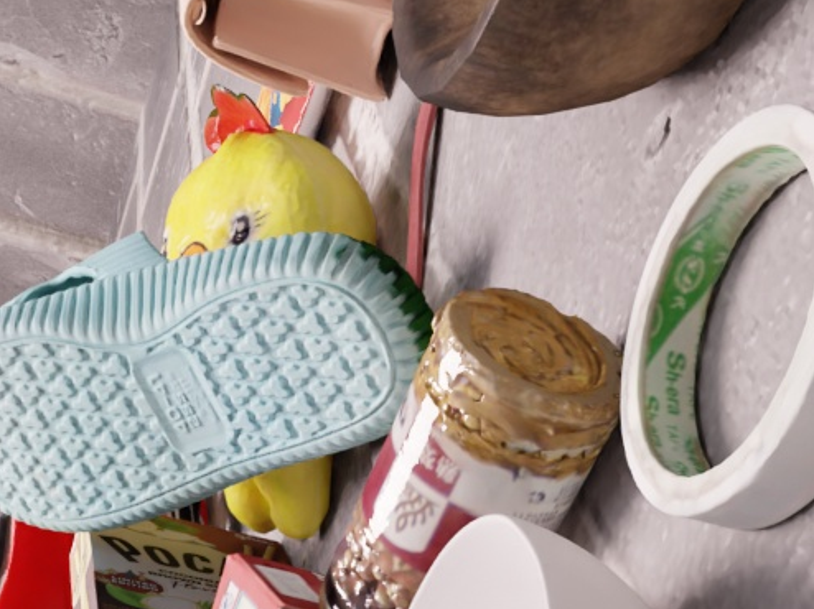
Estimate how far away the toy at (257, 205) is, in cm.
71.1
